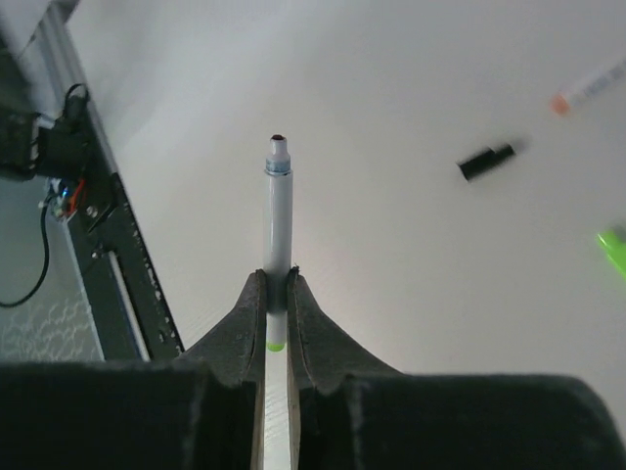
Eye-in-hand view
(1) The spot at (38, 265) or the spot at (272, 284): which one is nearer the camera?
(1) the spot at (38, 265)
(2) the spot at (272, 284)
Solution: 2
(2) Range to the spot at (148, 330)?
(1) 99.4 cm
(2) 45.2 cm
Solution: 2
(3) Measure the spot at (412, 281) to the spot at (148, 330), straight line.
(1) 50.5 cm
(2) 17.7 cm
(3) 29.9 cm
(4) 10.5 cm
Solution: 3
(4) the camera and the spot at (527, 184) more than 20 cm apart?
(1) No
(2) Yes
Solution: 2
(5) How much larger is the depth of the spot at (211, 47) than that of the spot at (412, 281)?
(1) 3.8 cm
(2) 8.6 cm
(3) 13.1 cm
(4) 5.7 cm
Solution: 3
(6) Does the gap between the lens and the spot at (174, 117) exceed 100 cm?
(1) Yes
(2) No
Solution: 2
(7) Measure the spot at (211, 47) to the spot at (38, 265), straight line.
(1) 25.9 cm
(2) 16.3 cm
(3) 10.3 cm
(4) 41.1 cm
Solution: 4
